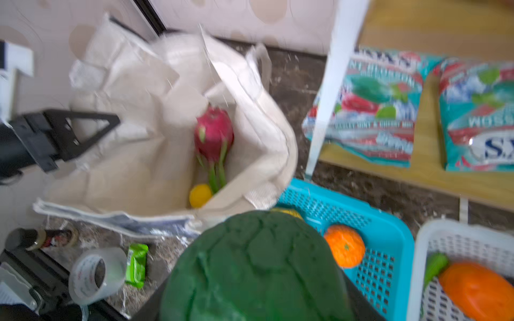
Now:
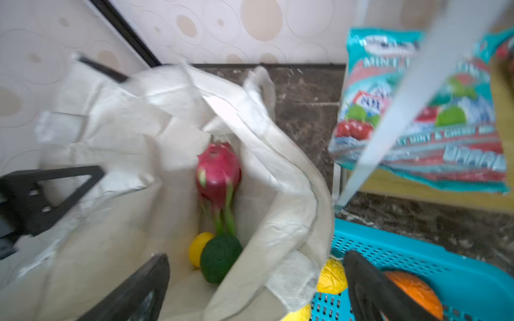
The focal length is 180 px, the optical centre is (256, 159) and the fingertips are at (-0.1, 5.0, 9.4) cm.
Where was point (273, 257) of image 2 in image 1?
[251, 183]
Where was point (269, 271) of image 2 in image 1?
[247, 189]
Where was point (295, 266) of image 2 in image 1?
[265, 188]
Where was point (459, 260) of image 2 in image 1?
[376, 213]
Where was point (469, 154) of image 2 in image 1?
[392, 139]
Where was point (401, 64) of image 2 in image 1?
[364, 68]
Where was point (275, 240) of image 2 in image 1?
[254, 175]
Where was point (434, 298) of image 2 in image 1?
[361, 241]
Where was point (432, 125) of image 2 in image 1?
[373, 117]
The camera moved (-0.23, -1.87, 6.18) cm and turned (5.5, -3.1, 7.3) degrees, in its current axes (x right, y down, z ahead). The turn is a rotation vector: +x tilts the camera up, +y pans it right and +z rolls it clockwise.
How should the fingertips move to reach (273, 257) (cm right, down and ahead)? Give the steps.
Match in image 1: (251, 183)
Lens distortion: small, but non-square pixels can throw off triangulation
Depth ≈ 16.5 cm
Right of the camera ≈ 1.5 cm
Down from the camera ≈ 8.5 cm
Offset = (right, down, depth) − fingertips = (1.5, 8.5, 16.5) − (-0.1, 5.0, 9.4) = (1.6, 3.5, 7.1) cm
Between the fingers? no
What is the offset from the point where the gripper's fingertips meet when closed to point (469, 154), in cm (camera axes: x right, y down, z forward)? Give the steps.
Match in image 1: (392, 139)
Lens distortion: small
Without the rotation = (392, 139) rotated by (-5.5, 3.1, -7.3) degrees = (404, 138)
Disparity in x = 404 − 469 = -65 px
Pixels from centre = 404 − 256 = 148 px
Depth = (focal length × move right − pixels from centre × move ahead) / disparity = (180 × (-0.23) − 148 × 6.18) / (-65) = (-41.4 − 914.64) / (-65) = -956.04 / (-65) = 14.7 cm
Right of the camera = (x − centre x) × depth / focal length = (469 − 256) × 14.7 / 180 = 17.4 cm
Down from the camera = (y − centre y) × depth / focal length = (154 − 159) × 14.7 / 180 = -0.4 cm
Offset = (right, down, depth) − fingertips = (17.4, -0.4, 14.7) − (-0.1, 5.0, 9.4) = (17.5, -5.4, 5.3) cm
Between the fingers? no
